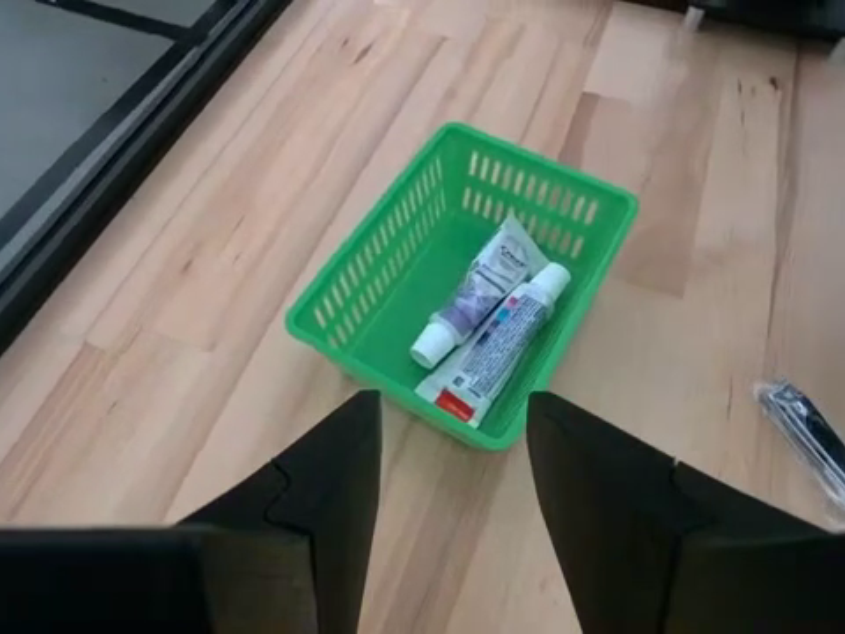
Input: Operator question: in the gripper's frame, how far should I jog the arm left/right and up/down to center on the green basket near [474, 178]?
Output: Right: 1.1 inches, up: 0.9 inches
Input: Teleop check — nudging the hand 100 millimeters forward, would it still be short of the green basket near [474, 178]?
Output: Yes
